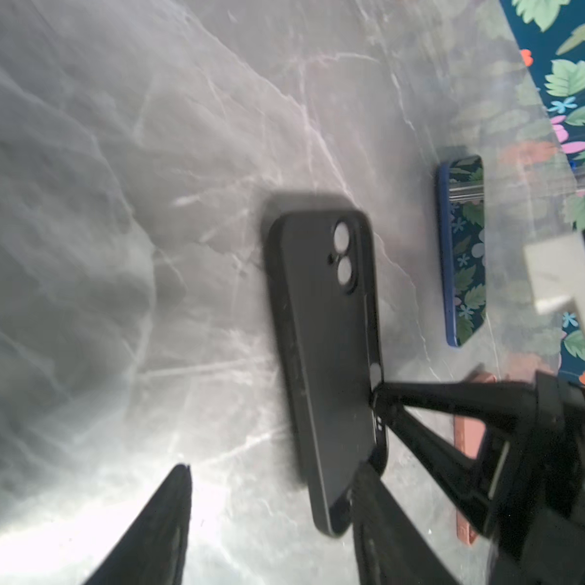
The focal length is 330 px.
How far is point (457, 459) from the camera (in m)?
0.171
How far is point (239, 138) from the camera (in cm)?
14.2
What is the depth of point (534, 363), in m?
0.483
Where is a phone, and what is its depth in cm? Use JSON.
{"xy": [320, 242], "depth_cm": 16.7}
